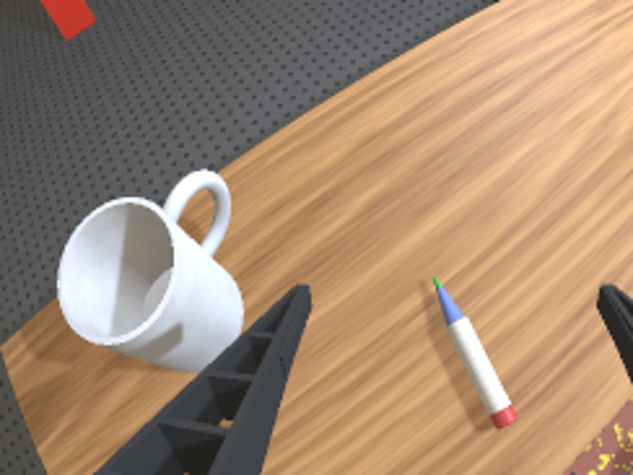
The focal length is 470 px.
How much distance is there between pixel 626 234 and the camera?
9.69 inches

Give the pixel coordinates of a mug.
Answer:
(136,276)

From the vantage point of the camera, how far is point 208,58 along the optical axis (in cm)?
153.0

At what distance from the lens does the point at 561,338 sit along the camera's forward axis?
0.764 ft

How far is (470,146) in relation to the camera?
11.46 inches

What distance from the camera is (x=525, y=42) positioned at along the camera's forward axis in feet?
1.047

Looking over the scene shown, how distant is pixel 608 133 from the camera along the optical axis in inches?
10.83

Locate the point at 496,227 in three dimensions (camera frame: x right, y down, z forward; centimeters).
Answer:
(10.7, -0.6, 26.6)

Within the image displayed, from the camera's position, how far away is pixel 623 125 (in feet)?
0.902

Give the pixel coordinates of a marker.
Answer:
(476, 362)

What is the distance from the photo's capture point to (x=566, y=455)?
0.208 m

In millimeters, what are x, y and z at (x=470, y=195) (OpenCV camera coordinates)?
(95, -25, 278)
